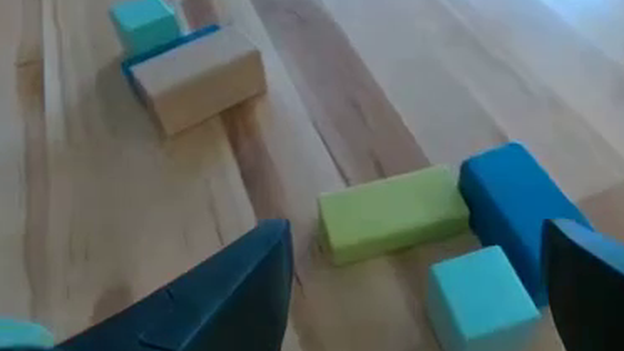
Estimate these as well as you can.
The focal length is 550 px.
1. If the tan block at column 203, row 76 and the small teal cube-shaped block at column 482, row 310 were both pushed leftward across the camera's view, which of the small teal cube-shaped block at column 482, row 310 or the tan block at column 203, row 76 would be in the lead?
the tan block
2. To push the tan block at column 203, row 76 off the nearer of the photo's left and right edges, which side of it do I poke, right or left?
right
